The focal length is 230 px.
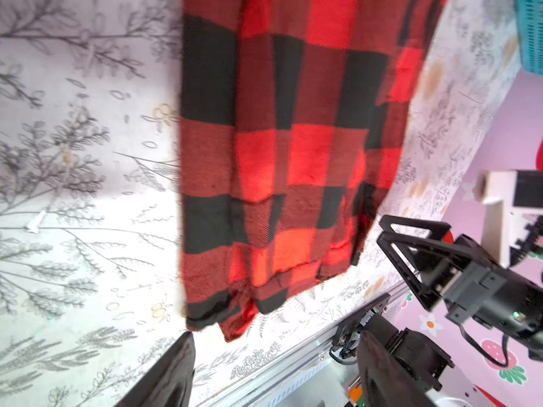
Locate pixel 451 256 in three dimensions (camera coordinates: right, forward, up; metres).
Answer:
(0.177, 0.214, -0.049)

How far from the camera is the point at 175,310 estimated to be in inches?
6.93

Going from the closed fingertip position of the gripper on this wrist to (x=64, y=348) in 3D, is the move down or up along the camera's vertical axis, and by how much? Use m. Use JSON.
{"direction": "down", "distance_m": 0.027}

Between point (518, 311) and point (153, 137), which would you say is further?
point (518, 311)

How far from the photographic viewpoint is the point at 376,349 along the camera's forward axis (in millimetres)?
77

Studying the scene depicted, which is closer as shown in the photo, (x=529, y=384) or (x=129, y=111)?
(x=129, y=111)

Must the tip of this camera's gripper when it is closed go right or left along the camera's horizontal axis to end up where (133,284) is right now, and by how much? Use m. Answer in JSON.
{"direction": "left", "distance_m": 0.091}

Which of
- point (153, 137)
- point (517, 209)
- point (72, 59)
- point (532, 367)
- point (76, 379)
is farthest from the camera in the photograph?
point (532, 367)

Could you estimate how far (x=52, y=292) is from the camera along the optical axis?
0.400ft

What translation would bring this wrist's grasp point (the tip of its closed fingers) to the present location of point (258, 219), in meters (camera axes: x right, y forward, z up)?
(-0.011, 0.057, 0.044)

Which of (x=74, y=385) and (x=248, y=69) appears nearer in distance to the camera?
(x=248, y=69)

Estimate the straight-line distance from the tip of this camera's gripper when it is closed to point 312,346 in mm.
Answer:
341

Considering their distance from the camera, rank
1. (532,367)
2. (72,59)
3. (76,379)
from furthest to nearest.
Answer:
(532,367), (76,379), (72,59)

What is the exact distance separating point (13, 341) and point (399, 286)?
65.2cm

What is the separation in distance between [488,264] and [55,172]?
310 mm

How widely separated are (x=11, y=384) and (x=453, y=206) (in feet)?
2.507

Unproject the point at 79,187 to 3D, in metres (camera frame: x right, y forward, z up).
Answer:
(-0.091, 0.112, 0.007)

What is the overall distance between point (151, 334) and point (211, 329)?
0.055 m

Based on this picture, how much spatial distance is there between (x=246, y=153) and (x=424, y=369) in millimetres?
455

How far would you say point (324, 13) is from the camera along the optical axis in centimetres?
12.4

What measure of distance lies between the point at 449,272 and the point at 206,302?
0.721ft

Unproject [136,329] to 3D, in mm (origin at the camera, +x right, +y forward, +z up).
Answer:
(-95, 161, -83)

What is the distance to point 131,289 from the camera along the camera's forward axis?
14.7 cm

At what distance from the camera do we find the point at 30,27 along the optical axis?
8.6cm

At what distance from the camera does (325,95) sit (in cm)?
14.5

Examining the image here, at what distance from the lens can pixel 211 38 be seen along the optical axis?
0.355 feet

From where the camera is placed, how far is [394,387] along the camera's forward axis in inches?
2.44
